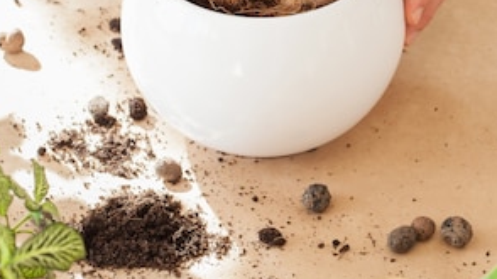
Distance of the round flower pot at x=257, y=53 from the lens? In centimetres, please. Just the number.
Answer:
116
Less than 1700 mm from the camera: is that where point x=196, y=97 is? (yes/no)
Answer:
yes
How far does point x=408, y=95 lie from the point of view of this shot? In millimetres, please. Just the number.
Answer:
1301
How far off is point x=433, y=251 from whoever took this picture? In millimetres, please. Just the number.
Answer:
1168
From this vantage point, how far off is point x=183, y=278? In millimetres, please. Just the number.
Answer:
1147
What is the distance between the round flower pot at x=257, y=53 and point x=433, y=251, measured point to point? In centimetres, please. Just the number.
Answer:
17
